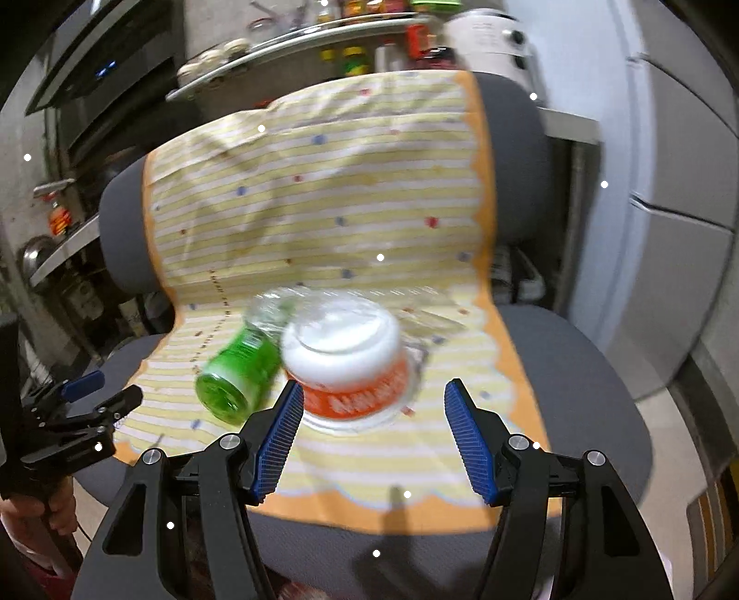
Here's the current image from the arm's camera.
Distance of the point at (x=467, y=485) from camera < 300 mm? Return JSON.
{"answer": true}
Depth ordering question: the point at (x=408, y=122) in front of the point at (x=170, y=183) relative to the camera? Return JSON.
{"answer": true}
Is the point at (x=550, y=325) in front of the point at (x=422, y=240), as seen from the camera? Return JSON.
{"answer": true}
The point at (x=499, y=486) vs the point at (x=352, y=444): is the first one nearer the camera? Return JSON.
{"answer": true}
